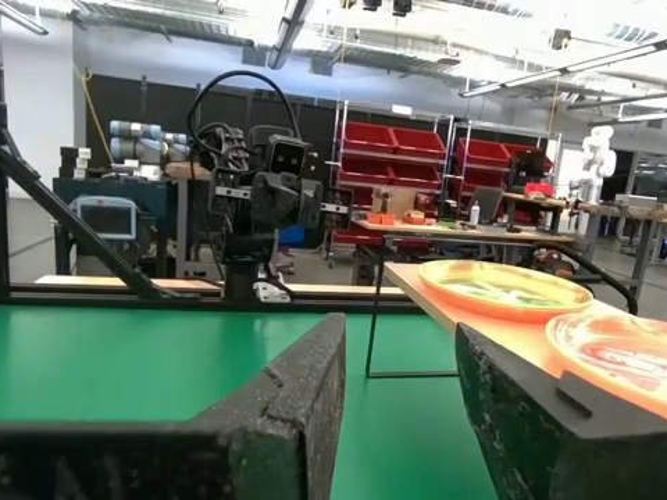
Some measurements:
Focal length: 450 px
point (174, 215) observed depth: 103.6 inches
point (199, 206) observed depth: 103.0 inches
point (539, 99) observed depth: 202.0 inches
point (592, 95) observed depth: 193.3 inches
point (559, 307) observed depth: 13.9 inches
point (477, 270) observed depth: 20.0 inches
